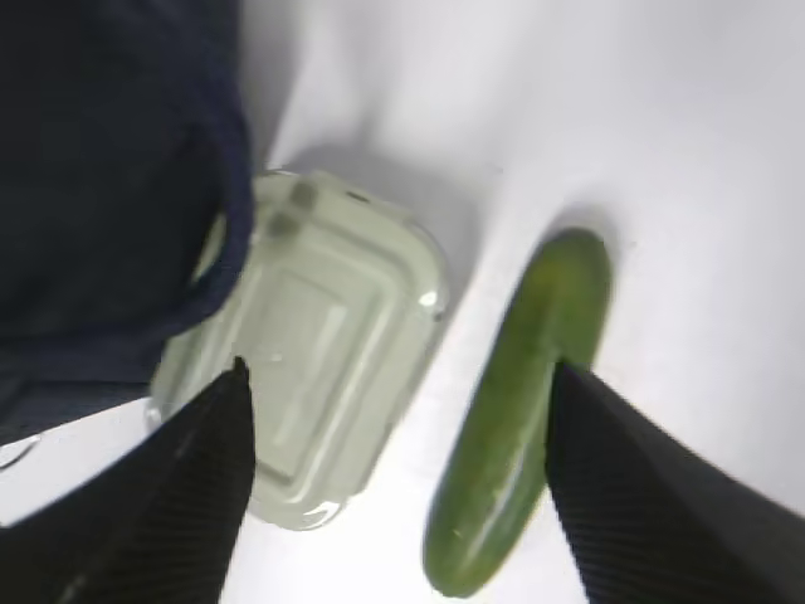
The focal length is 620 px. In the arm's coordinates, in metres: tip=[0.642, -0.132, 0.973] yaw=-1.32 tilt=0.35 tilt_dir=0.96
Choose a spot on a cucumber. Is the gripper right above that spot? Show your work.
Cucumber: pixel (493, 481)
Where the gripper would land: (478, 273)
Gap right in the image ≈ 0.011 m
Gap up in the image ≈ -0.081 m
Image right, in the arm's axes = (cos(yaw), sin(yaw)) = (cos(-1.32), sin(-1.32)) = (0.248, -0.969)
Image up, in the arm's axes = (-sin(yaw), cos(yaw)) = (0.969, 0.248)
Move = gap right × image right + gap up × image up = 0.011 × (0.248, -0.969) + (-0.081) × (0.969, 0.248) = (-0.076, -0.031) m
Target = tip + move = (0.642, -0.132) + (-0.076, -0.031) = (0.566, -0.163) m
Distance to move = √((-0.076)² + (-0.031)²) = 0.082 m
Lined up (within 0.02 m)? 0.082 ≥ 0.02, so no
